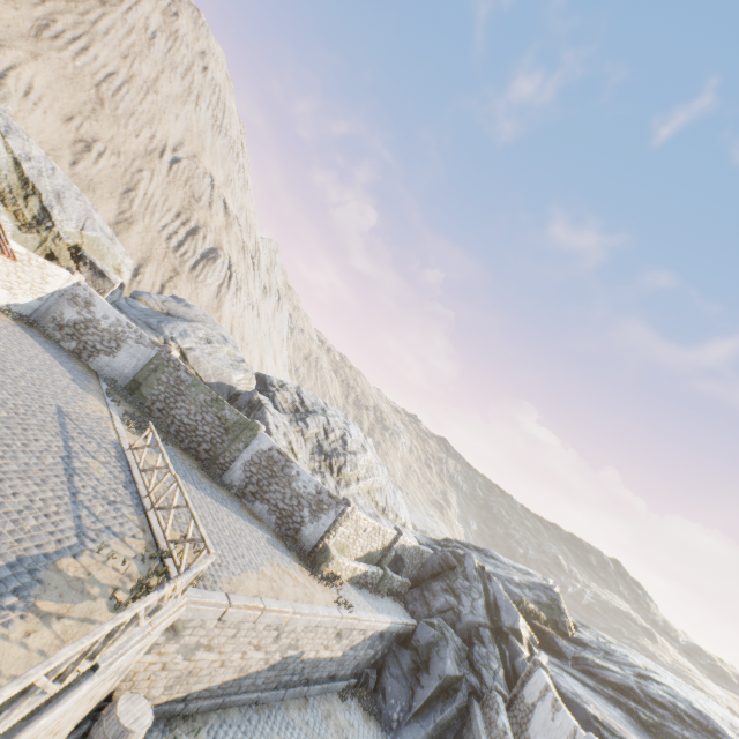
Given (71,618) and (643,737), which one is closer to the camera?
(71,618)

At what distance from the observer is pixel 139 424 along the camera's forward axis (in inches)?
643

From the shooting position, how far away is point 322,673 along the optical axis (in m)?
15.1

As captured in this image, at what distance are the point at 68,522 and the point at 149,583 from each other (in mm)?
2367

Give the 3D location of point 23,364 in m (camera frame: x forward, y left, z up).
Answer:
(13.84, 12.95, 0.19)

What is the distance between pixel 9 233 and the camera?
667 inches

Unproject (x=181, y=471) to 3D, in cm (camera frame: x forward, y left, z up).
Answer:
(1562, 793, -432)

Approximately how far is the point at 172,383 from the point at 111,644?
14.4m

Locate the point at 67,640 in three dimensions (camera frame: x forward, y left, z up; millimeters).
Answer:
(6234, 5095, -4569)

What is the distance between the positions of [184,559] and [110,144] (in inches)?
1952

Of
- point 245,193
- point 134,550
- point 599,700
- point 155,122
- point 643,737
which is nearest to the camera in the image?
point 134,550

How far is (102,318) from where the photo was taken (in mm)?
19031

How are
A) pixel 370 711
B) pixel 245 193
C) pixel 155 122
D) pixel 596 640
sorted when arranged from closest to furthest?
pixel 370 711 → pixel 596 640 → pixel 155 122 → pixel 245 193

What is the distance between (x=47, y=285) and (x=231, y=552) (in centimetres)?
1588

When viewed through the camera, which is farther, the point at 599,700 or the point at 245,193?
the point at 245,193

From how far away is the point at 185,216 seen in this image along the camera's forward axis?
158 ft

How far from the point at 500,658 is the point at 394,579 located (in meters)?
6.49

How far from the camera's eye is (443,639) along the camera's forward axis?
18.6m

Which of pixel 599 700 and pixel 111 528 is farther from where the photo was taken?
pixel 599 700

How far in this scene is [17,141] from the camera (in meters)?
19.1

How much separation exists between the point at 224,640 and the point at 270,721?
456 centimetres

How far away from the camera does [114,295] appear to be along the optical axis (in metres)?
25.4

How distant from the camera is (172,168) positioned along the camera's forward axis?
50031 mm
